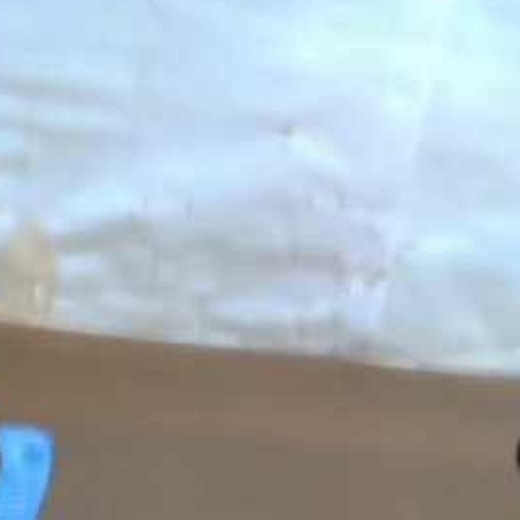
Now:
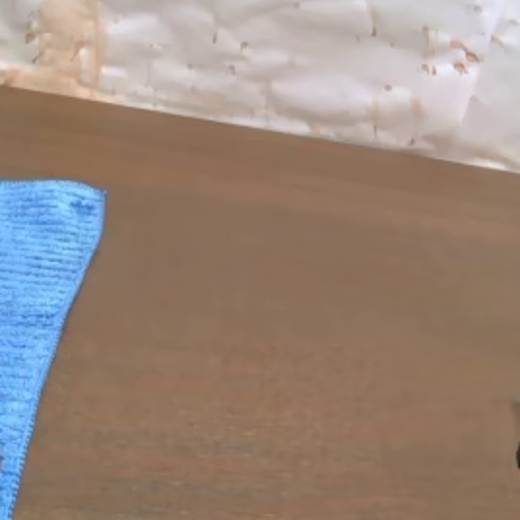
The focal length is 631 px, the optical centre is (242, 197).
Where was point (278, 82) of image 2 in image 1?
[212, 304]
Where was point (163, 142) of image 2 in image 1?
[109, 370]
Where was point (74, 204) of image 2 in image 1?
[25, 453]
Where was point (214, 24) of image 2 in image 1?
[153, 260]
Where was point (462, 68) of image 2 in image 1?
[371, 285]
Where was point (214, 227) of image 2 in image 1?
[152, 464]
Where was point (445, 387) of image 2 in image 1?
out of view
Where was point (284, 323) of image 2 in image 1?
out of view
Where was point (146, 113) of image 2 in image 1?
[94, 338]
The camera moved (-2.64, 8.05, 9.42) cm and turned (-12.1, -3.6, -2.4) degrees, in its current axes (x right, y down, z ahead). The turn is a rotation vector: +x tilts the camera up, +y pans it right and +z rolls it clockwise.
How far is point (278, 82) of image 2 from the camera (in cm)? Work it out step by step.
Same point in image 1: (212, 304)
Lens distortion: small
Without the rotation = (212, 304) rotated by (12.1, 3.6, 2.4) degrees = (250, 169)
Parallax in y = 169 − 82 = 87 px
Pixels from centre = 169 − 197 = -28 px
Depth = (focal length × move down − pixels from centre × move ahead) / parallax = (631 × 8.05 − (-28) × 9.42) / 87 = (5079.55 − (-263.76)) / 87 = 5343.31 / 87 = 61.4 cm
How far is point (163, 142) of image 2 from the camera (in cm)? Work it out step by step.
Same point in image 1: (109, 370)
Lens distortion: small
Without the rotation = (109, 370) rotated by (12.1, 3.6, 2.4) degrees = (150, 227)
Parallax in y = 227 − 142 = 85 px
Pixels from centre = 227 − 197 = 30 px
Depth = (focal length × move down − pixels from centre × move ahead) / parallax = (631 × 8.05 − 30 × 9.42) / 85 = (5079.55 − 282.6) / 85 = 4796.95 / 85 = 56.4 cm
